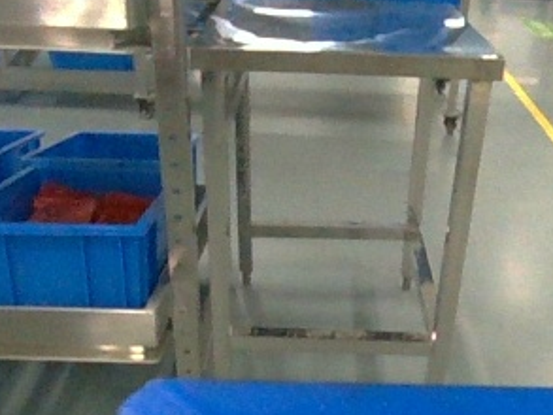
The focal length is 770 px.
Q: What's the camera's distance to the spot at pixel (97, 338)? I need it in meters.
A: 1.398
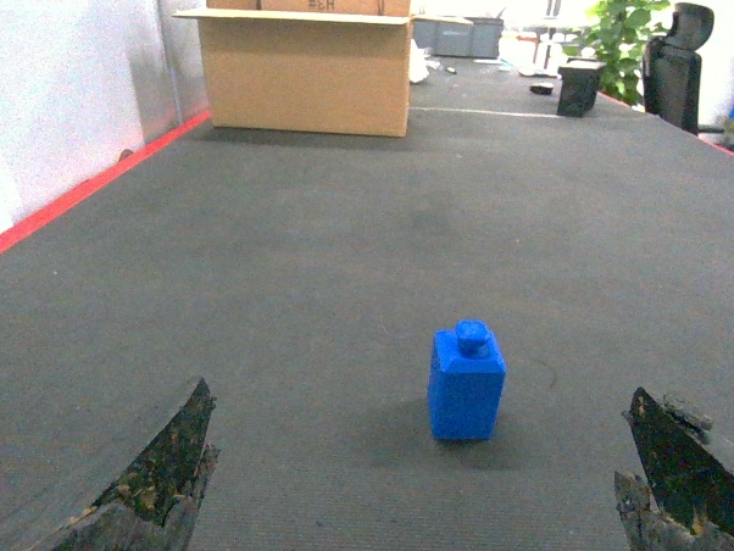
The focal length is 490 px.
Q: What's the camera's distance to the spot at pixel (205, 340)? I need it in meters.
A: 0.466
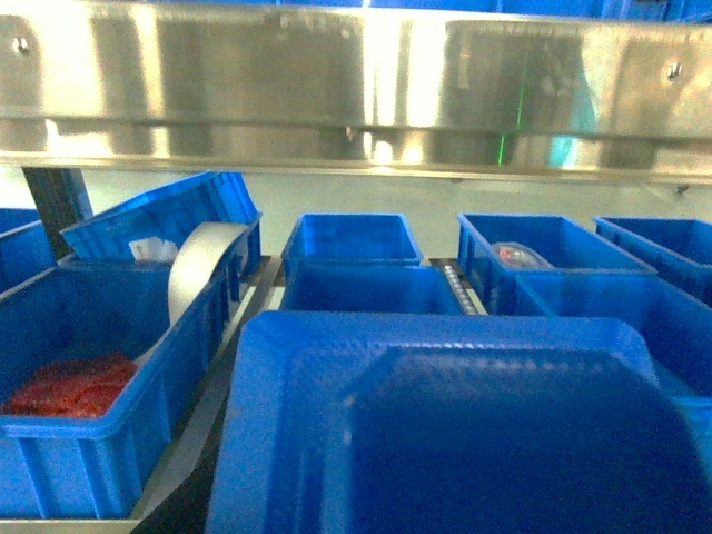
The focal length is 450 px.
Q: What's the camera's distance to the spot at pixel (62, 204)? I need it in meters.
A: 1.029
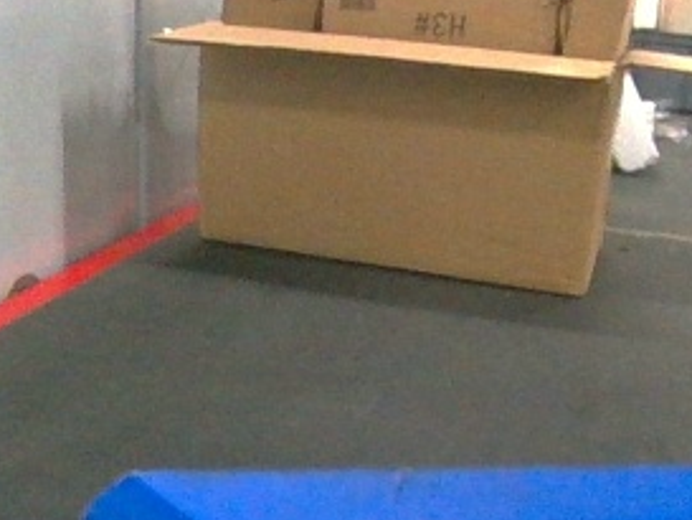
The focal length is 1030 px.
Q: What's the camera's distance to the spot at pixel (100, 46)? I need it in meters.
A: 1.146
